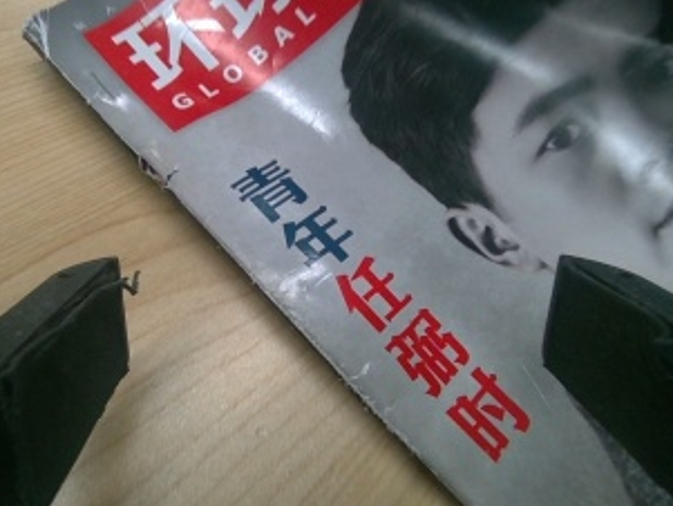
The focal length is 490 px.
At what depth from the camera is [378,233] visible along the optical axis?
11.8cm

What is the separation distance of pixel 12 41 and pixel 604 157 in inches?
7.54

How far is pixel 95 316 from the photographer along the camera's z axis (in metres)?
0.075

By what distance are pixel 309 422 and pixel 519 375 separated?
47 mm

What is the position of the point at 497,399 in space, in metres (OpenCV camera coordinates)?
(0.033, 0.030, 0.105)

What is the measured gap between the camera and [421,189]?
13.0cm

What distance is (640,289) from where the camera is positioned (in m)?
0.076

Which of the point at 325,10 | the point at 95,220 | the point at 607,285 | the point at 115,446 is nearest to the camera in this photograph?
the point at 607,285

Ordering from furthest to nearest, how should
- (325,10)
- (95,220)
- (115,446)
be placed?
(325,10)
(95,220)
(115,446)

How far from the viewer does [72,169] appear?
0.436ft

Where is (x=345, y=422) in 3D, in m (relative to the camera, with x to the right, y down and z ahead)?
(0.002, 0.039, 0.114)

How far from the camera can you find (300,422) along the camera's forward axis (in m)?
0.112

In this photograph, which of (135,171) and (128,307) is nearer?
(128,307)

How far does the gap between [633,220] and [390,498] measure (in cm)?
9.4

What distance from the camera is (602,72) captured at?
151 millimetres

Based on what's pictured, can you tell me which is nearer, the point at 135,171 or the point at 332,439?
the point at 332,439

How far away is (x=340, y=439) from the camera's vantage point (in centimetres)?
11.2

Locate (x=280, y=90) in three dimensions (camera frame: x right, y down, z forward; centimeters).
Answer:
(-1.7, -4.8, 14.2)

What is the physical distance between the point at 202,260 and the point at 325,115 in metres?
0.054

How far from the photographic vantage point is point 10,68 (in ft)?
0.486

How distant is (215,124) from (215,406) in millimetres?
74

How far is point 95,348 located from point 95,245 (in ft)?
0.183
